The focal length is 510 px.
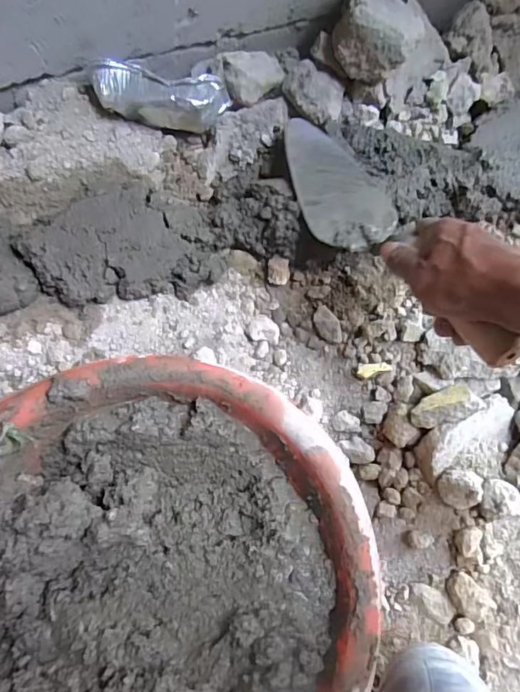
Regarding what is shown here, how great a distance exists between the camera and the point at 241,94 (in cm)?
55.6

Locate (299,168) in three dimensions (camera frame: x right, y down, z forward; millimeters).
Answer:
(38, -175, 509)

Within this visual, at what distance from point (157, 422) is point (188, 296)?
0.202m

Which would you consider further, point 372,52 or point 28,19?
point 372,52

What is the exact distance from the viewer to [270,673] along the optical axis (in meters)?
0.295

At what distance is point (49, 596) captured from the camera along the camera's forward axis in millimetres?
353

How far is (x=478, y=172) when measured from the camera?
0.542 meters

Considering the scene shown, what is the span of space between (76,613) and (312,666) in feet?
0.525

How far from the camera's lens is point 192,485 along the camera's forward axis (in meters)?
0.359

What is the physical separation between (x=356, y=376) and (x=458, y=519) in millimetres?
168

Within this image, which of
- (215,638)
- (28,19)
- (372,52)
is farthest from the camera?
(372,52)

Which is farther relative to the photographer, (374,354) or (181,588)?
(374,354)

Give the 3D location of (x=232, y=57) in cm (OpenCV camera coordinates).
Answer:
(-2.9, -30.9, 55.6)

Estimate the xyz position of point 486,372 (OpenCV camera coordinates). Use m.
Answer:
(0.218, 0.026, 0.500)

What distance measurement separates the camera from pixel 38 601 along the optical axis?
1.149 ft

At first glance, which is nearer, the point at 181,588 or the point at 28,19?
the point at 181,588

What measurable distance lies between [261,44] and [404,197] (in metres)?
0.247

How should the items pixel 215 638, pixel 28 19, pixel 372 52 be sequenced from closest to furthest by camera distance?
pixel 215 638 → pixel 28 19 → pixel 372 52

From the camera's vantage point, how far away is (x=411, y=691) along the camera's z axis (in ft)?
1.328

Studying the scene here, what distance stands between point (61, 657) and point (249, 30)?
60.7 cm

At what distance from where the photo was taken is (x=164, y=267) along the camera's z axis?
502 millimetres

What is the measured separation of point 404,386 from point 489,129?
0.303 m

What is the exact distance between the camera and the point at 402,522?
514 mm
